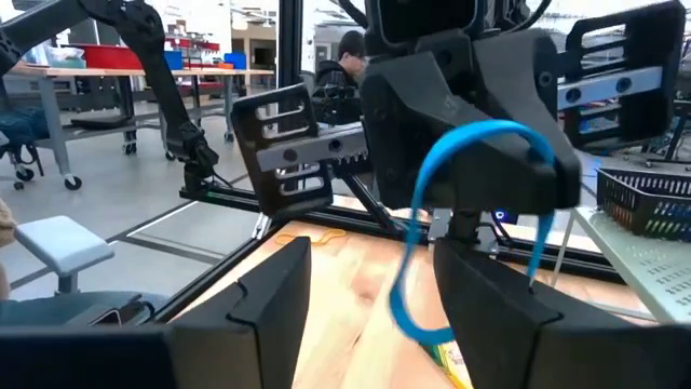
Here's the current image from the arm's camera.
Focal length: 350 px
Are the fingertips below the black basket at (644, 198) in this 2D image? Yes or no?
yes
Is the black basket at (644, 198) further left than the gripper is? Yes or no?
no
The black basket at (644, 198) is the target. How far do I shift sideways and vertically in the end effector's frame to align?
right by 318 mm, then down by 83 mm
